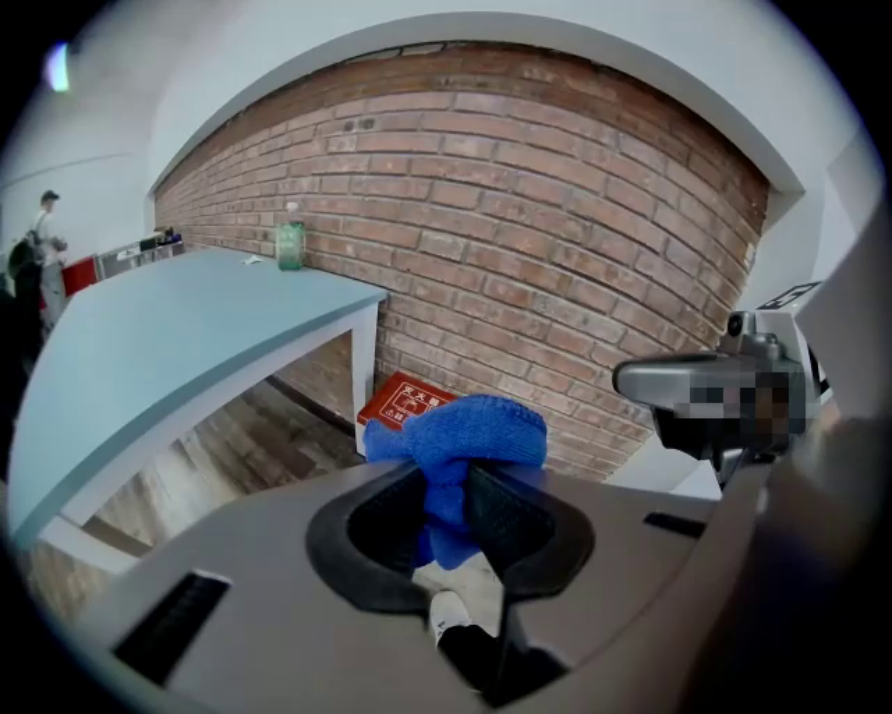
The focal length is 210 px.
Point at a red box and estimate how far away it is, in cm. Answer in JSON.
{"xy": [406, 403], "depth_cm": 52.9}
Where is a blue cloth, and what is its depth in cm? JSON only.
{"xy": [462, 445], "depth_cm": 8.5}
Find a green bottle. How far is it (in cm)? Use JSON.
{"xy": [291, 240], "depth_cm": 48.4}
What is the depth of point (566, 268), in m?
0.411
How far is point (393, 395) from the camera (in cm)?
54.1
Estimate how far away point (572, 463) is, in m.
0.638
